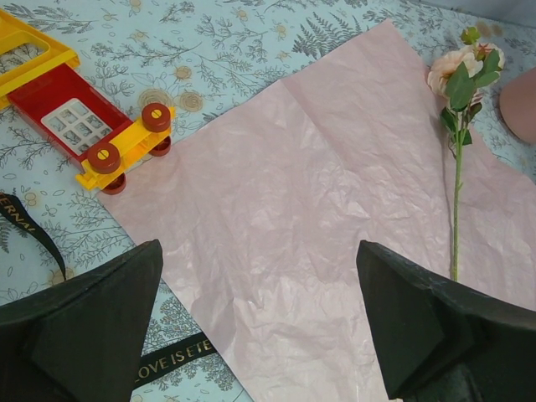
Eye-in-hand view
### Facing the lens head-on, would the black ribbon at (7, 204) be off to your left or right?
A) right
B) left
A)

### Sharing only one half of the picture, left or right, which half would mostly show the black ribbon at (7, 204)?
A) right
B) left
B)

